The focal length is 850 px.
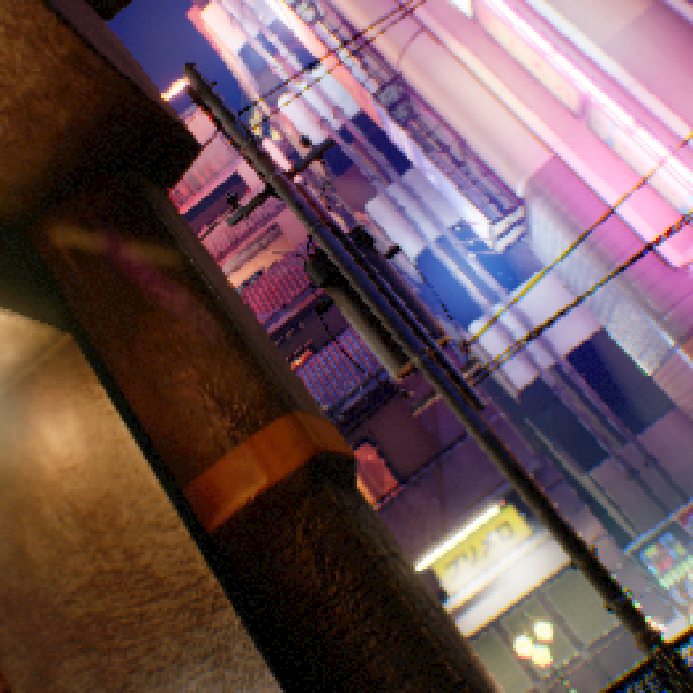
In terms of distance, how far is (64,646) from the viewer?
213 inches

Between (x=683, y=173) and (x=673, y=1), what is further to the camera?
(x=673, y=1)

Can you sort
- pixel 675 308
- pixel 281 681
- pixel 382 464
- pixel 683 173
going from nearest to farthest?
pixel 281 681 → pixel 683 173 → pixel 675 308 → pixel 382 464

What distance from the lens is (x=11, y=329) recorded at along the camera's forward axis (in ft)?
17.2

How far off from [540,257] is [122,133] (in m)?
18.6

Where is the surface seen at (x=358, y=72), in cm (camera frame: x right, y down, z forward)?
(32, -855, 2561)

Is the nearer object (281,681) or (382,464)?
(281,681)

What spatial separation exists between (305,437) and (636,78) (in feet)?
52.4

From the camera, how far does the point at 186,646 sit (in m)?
5.27

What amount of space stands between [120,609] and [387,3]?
59.7 feet

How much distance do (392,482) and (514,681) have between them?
5205mm

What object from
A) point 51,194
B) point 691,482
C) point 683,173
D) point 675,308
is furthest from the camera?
point 691,482

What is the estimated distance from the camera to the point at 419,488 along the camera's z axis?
1757cm

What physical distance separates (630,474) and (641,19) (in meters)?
10.7

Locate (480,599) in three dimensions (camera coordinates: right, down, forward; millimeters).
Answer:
(2462, 4787, 17920)

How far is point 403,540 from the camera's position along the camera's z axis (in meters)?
17.5

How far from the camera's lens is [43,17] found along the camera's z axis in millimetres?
4078

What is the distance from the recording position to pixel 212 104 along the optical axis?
9.75m

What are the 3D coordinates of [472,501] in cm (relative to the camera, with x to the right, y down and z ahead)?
(229, 285, 1734)

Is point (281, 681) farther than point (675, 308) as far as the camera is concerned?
No

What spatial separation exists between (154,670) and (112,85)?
142 inches

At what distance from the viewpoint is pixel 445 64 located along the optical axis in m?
19.8

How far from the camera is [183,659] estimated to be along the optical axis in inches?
207
